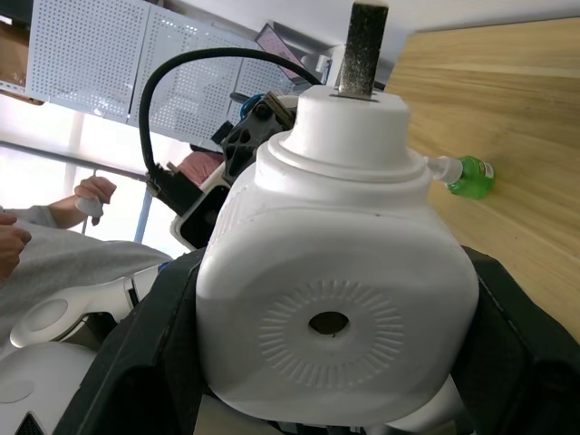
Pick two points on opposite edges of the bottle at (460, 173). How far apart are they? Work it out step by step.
True size ~ 4.2 cm
Edge pixels: (460, 158), (460, 196)
Apparent size = 196 - 158 = 38 px
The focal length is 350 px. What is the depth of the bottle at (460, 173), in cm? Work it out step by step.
Distance = focal length * true size / apparent size = 350 * 4.2 / 38 = 38.7 cm
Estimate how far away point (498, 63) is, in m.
0.407
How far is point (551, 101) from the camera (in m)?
0.337
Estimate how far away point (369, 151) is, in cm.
6.5
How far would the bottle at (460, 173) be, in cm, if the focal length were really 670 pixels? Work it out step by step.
Distance = focal length * true size / apparent size = 670 * 4.2 / 38 = 74.1 cm
